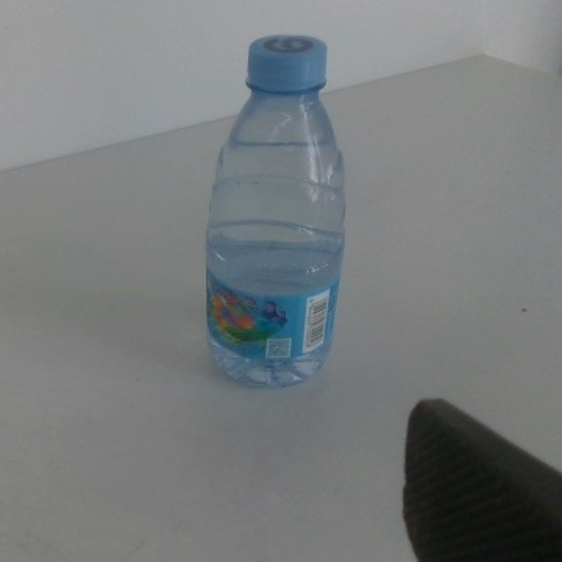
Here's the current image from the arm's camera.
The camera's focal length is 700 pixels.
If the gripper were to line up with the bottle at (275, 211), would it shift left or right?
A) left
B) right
B) right

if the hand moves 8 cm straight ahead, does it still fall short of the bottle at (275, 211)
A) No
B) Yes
B) Yes

